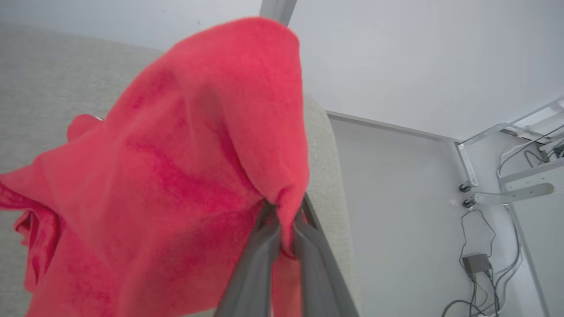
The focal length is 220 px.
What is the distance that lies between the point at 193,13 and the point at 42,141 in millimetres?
296

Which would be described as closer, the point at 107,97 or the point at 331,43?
the point at 107,97

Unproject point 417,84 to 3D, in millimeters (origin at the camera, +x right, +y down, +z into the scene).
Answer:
(425, -232, 669)

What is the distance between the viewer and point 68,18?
1.093 feet

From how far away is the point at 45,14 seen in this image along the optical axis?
32.1cm

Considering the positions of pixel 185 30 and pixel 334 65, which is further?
pixel 334 65

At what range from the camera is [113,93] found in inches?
9.73

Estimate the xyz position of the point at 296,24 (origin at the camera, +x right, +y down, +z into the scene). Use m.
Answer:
(0.032, -0.282, 0.452)

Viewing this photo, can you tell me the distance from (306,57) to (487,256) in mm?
1115

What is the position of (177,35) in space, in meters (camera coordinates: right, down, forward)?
(-0.190, -0.226, 0.393)

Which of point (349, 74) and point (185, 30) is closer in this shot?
point (185, 30)

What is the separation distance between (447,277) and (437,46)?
0.797 metres

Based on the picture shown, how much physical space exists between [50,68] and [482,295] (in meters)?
1.388

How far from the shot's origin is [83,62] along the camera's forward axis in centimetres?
25.3

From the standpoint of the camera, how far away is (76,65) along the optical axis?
0.247 m

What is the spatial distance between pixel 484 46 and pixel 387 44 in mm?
290

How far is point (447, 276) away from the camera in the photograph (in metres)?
0.782

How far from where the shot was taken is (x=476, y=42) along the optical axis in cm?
54.9

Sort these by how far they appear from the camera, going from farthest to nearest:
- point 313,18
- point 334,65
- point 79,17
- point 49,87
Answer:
point 334,65 → point 313,18 → point 79,17 → point 49,87

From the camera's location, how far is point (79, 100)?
0.230 metres

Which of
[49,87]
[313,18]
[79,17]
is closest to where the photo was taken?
[49,87]

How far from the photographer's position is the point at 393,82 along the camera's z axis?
0.653 m

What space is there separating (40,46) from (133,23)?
15.6 centimetres
